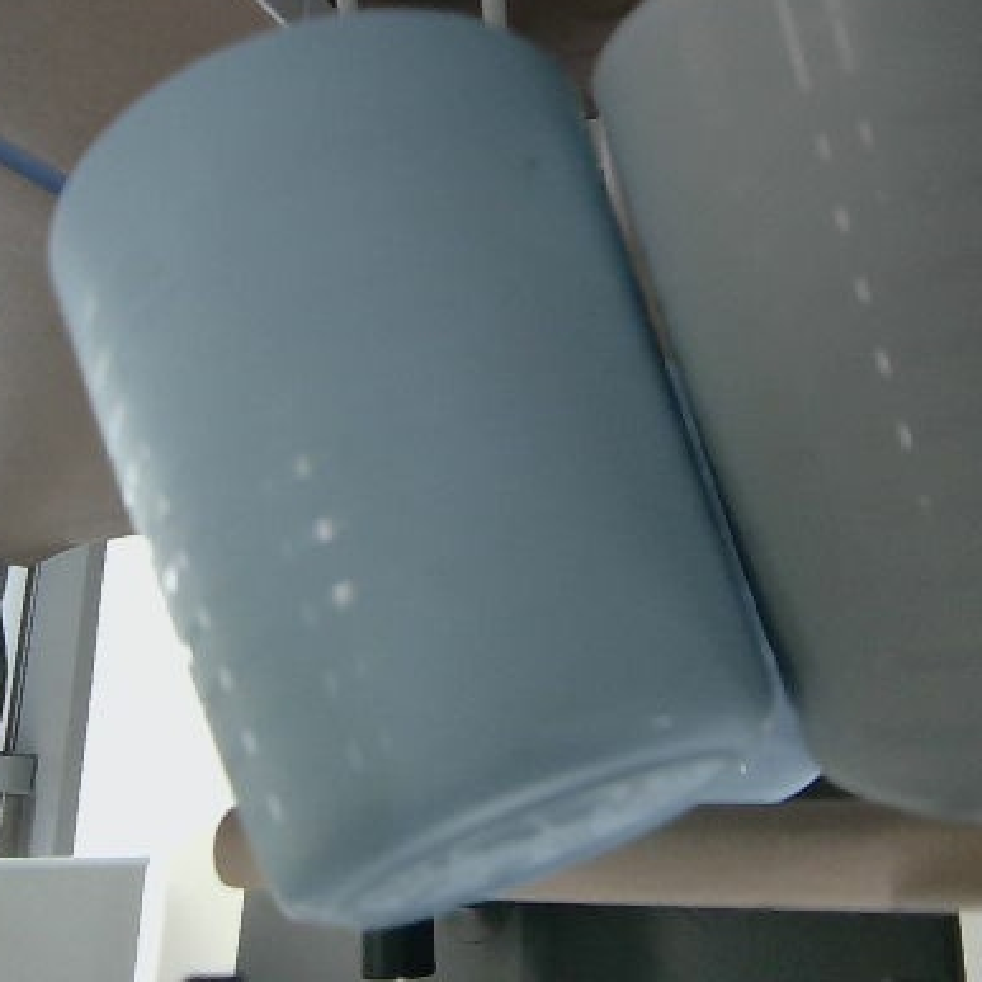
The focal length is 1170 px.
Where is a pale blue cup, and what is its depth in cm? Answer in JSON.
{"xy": [404, 447], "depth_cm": 12.2}
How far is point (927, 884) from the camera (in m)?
0.144
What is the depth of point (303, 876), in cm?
12.1
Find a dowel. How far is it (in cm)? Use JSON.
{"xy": [962, 858], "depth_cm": 14.2}
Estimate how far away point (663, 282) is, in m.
0.133
